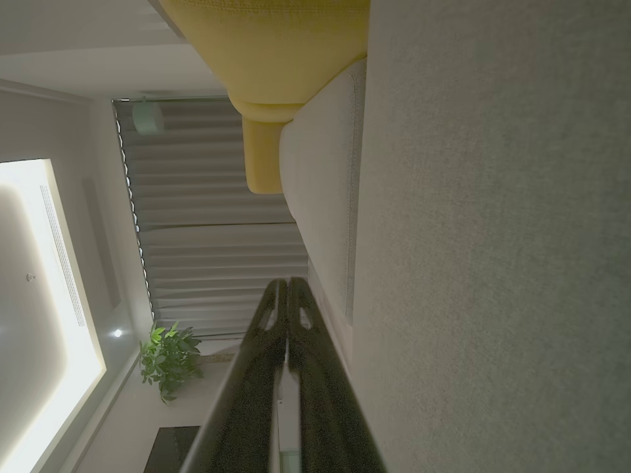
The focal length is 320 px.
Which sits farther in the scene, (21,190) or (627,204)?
(21,190)

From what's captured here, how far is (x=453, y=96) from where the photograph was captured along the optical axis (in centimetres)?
20.5

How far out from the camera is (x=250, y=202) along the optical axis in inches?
150.99

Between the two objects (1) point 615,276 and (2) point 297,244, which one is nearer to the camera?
(1) point 615,276

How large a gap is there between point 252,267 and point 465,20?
3965 millimetres

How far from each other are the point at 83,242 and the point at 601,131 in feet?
12.495

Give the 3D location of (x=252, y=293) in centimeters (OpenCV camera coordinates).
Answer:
(-81.2, 74.3, 409.2)

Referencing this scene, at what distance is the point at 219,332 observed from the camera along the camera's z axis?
417.1cm

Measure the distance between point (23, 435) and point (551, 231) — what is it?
3258 mm

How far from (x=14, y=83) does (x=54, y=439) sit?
2718 millimetres

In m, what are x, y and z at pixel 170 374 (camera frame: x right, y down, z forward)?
(-1.544, 1.476, 3.221)

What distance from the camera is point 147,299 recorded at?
3.884 metres

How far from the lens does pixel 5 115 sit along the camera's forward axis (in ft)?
7.203

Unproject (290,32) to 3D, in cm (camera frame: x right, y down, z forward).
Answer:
(-4.1, -32.7, 54.1)

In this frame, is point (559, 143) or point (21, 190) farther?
point (21, 190)

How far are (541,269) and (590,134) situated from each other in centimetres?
5.5

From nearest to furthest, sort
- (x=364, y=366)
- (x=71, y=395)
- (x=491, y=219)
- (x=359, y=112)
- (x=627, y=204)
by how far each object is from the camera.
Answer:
(x=627, y=204)
(x=491, y=219)
(x=364, y=366)
(x=359, y=112)
(x=71, y=395)

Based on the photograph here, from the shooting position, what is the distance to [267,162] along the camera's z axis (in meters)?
2.871

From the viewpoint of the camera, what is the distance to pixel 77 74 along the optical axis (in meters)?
2.124

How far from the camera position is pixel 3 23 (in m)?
1.481

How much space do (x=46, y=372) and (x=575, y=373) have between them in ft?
10.913

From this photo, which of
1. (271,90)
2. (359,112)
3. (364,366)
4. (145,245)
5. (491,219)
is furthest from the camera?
(145,245)

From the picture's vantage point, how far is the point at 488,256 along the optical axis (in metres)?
0.176
